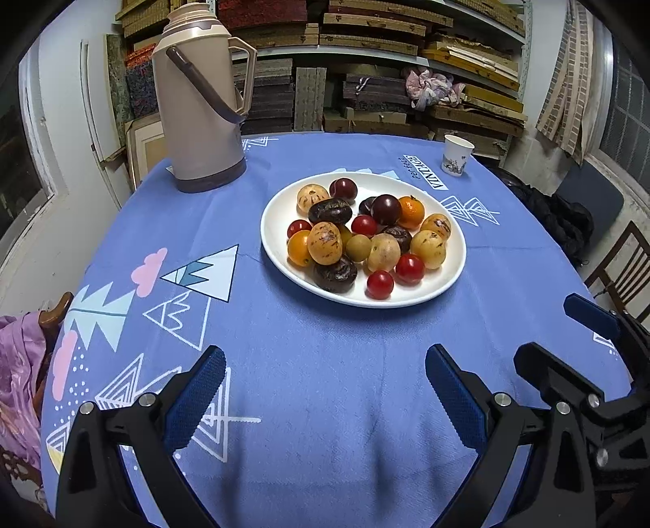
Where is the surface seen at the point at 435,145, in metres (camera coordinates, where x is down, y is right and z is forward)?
(-0.394, 0.328, 0.622)

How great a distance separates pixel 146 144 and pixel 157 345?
1.428m

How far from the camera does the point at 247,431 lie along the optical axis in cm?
17.1

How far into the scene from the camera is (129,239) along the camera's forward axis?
321mm

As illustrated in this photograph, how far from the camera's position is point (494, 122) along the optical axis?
3.456 ft

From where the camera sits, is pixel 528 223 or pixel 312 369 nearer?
pixel 312 369

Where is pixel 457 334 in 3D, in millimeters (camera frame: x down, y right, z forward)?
(62, 140, 236)

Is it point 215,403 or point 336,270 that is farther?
point 336,270

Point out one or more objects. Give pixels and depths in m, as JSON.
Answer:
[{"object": "tan thermos", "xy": [201, 106], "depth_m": 0.303}, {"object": "blue patterned tablecloth", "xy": [326, 385], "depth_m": 0.203}, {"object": "white oval plate", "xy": [455, 259], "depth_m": 0.273}]

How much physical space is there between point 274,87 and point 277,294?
1.307m

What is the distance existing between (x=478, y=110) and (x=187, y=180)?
5.044 ft

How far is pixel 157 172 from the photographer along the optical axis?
1.587ft

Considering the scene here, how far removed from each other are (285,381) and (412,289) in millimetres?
162

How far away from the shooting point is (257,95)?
1054mm

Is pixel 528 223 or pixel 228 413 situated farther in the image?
pixel 528 223

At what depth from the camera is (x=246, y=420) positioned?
178 millimetres

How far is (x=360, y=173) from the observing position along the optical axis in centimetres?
38.0

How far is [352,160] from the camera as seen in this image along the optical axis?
1.647 feet
